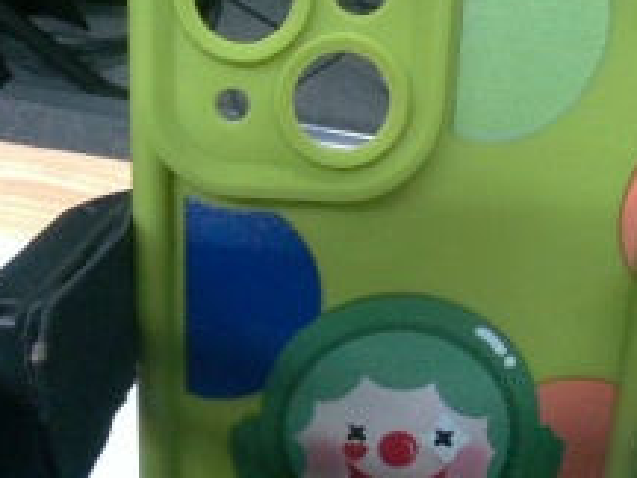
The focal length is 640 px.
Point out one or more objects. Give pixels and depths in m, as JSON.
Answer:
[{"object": "lime-green phone case", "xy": [417, 240], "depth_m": 0.081}]

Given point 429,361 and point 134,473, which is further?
point 134,473

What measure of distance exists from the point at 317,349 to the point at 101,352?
27 millimetres

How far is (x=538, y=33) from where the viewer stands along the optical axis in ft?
0.243

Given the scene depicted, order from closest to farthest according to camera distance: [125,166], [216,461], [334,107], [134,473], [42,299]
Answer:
[42,299] → [216,461] → [134,473] → [125,166] → [334,107]

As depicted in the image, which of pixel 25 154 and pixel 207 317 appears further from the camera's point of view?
pixel 25 154

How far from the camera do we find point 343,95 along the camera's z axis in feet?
4.758

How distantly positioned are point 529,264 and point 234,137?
40 millimetres

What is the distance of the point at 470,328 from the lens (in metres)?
0.083

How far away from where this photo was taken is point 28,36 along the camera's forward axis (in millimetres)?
1367

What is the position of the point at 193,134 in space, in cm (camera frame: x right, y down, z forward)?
(-1.6, -1.3, 8.0)

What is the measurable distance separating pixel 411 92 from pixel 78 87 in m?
1.537

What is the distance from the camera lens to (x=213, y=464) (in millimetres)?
92

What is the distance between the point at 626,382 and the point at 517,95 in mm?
40

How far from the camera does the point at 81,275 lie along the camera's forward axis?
7.2 cm

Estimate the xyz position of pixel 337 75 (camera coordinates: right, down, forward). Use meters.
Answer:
(0.047, -0.390, 1.496)

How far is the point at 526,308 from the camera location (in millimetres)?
82

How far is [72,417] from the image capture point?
7.2cm
